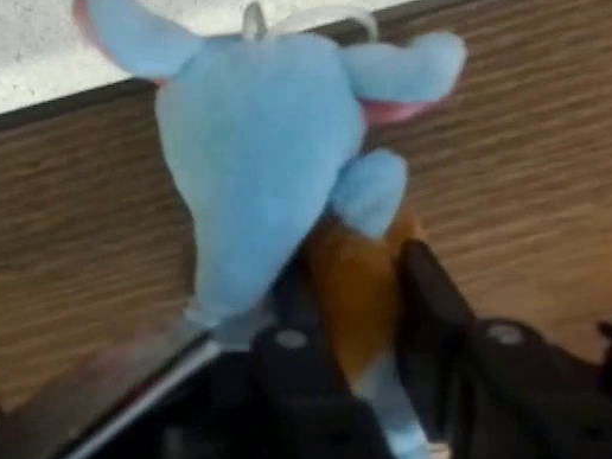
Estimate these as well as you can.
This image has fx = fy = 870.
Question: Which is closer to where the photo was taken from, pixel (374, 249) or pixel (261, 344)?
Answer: pixel (261, 344)

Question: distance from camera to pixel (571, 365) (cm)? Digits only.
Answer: 12.6

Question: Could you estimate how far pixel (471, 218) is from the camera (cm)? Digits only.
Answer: 20.2

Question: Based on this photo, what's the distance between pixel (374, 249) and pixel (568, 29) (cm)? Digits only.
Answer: 6.9

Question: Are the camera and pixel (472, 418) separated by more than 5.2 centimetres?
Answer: yes

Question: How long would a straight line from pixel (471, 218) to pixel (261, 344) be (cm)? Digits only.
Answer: 8.9

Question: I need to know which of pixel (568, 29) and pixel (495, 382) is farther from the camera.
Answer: pixel (568, 29)

